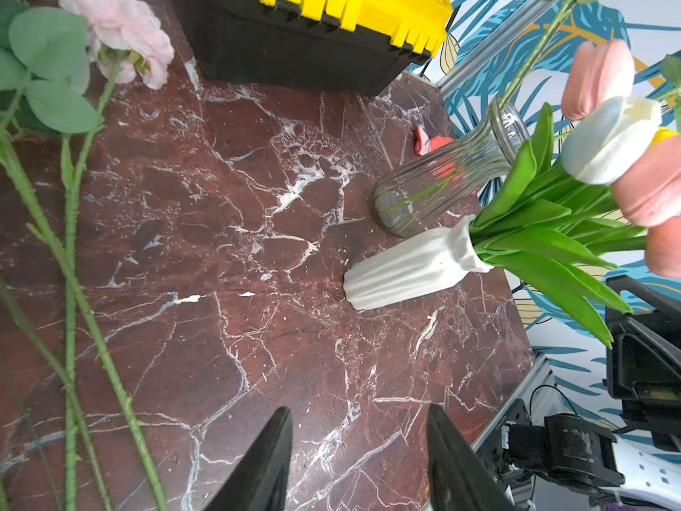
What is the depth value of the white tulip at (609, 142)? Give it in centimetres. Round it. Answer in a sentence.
The range from the camera to the white tulip at (609, 142) is 13 centimetres.
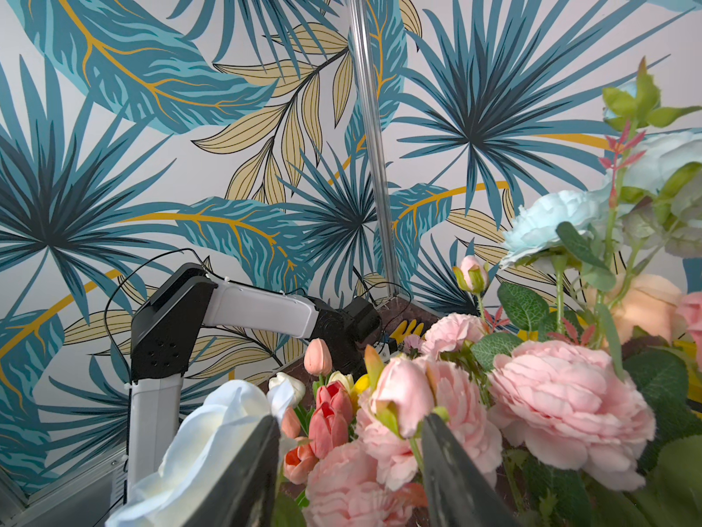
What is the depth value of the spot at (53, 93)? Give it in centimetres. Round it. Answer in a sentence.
The range from the camera to the spot at (53, 93) is 49 centimetres.
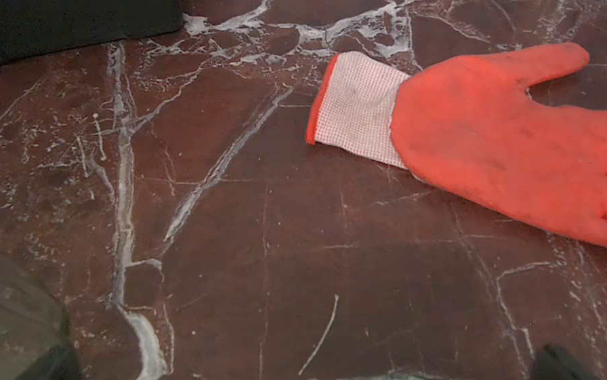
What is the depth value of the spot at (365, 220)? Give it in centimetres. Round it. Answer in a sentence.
The range from the camera to the spot at (365, 220) is 23 centimetres.
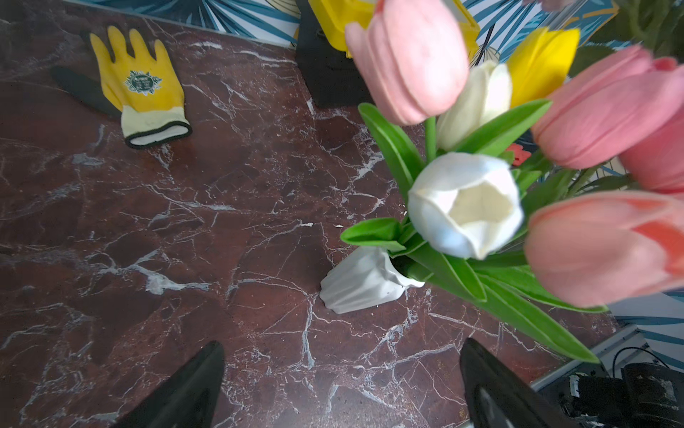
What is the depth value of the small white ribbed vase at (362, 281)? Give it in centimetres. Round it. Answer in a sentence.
The range from the camera to the small white ribbed vase at (362, 281) is 22 centimetres.
